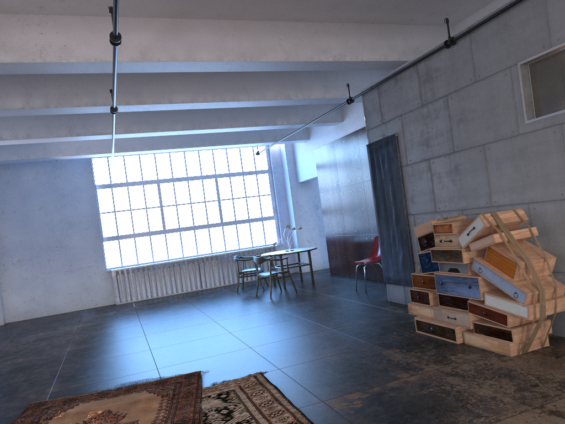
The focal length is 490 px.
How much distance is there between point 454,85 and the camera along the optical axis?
575cm

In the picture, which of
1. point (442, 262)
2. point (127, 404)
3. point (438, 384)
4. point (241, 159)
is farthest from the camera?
point (241, 159)

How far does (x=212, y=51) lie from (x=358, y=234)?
5805mm

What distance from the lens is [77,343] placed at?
774 cm

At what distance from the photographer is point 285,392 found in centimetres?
425

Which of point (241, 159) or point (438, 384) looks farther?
point (241, 159)

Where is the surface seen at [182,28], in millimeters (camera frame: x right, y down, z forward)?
(-1408, -2256, 5678)

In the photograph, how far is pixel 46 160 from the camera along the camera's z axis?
11713mm

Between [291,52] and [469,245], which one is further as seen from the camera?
[291,52]

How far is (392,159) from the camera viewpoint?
23.3 ft

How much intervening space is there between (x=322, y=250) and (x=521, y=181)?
9060 mm

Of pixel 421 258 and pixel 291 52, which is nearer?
pixel 421 258

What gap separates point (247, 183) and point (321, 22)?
7.66 meters

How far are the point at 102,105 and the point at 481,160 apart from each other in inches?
206

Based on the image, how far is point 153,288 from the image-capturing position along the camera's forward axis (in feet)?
40.2

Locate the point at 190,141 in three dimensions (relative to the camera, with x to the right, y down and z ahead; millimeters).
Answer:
(-2629, -1890, 11393)

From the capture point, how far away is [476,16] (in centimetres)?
668

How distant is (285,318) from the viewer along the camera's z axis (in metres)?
7.51

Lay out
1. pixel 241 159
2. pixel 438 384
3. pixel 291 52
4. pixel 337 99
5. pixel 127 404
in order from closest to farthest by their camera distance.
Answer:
pixel 438 384 < pixel 127 404 < pixel 291 52 < pixel 337 99 < pixel 241 159

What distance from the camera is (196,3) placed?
534 centimetres

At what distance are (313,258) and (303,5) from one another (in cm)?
871

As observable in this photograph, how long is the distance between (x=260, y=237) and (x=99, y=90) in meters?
7.26

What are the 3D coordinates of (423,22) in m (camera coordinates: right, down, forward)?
(1.67, -2.79, 6.80)
